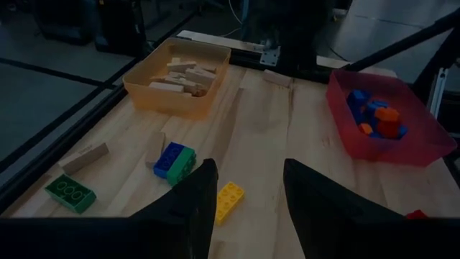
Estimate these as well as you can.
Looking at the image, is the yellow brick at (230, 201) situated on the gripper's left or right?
Left.
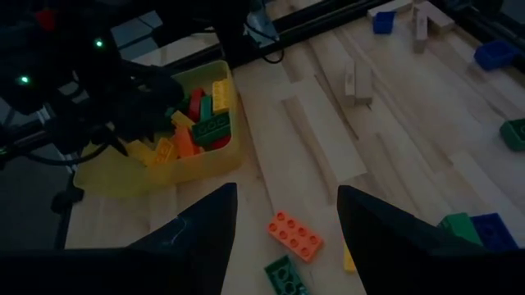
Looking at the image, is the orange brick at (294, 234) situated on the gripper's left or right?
Right.
